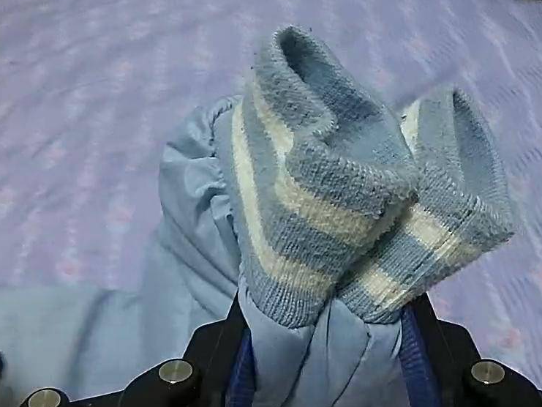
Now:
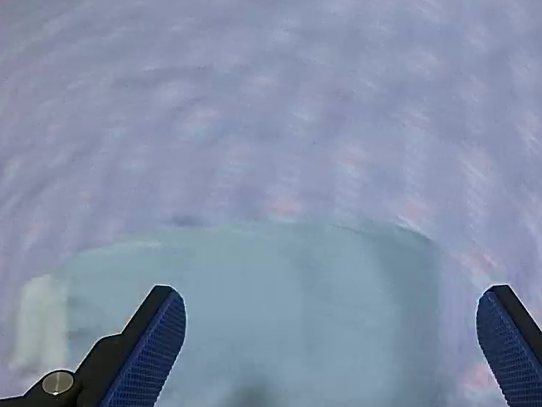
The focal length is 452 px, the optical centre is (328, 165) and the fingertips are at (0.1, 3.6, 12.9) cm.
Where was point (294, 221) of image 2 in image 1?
[79, 278]
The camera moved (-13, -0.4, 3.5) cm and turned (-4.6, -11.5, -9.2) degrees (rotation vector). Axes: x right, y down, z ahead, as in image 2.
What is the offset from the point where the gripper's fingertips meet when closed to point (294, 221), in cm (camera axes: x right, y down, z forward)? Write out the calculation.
Match in image 1: (79, 278)
Lens distortion: too large to triangulate
Estimated depth: about 34.2 cm
Right of the camera = (x - centre x) * depth / focal length = (294 - 328) * 34.2 / 452 = -2.6 cm
Down from the camera = (y - centre y) * depth / focal length = (221 - 165) * 34.2 / 452 = 4.2 cm
From the fingertips = (right, down, depth) - fingertips = (-2.6, 4.2, 34.2) - (0.1, 3.6, 12.9) = (-2.7, 0.6, 21.3) cm
Is that point where the fingertips would close? no
